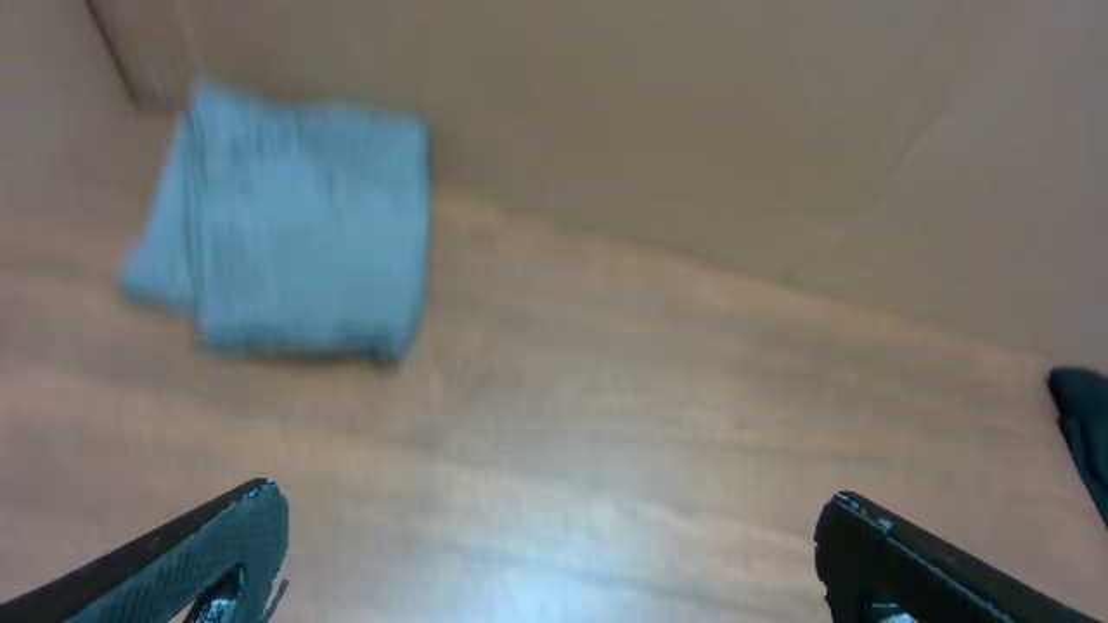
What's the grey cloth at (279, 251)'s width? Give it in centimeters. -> 28 cm.
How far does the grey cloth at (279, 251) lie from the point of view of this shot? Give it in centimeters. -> 56 cm.
